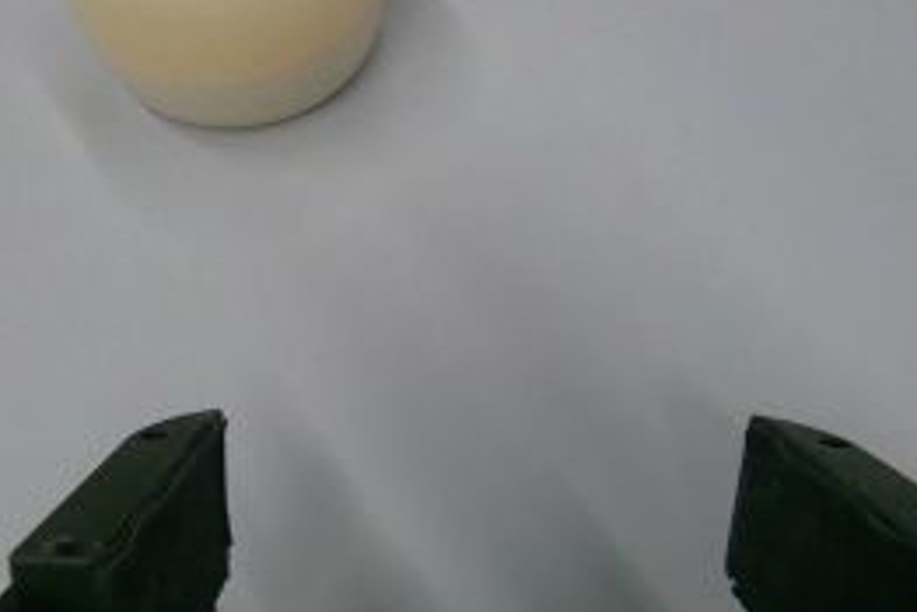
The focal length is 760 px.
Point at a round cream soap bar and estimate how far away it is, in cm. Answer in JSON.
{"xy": [232, 54], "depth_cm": 14.0}
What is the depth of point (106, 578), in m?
0.062
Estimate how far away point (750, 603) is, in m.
0.093
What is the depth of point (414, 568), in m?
0.124
